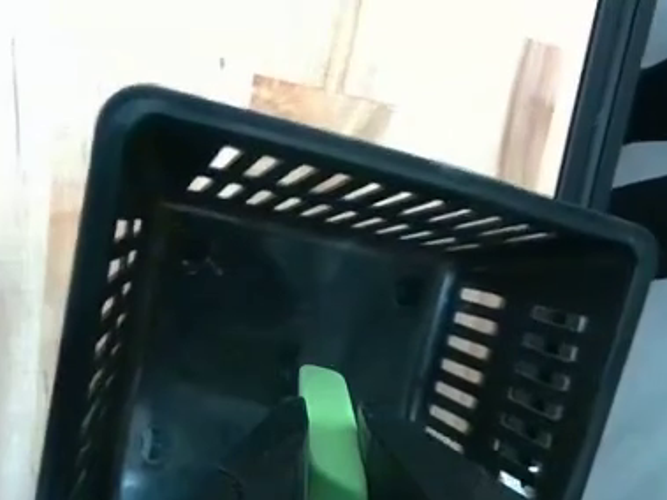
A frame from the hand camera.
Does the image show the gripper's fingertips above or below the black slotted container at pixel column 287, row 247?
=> below
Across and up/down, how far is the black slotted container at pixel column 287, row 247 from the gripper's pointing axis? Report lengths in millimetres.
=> 8 left, 23 up
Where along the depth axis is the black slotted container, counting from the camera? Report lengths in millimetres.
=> 148
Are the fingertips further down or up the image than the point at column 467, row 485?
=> up
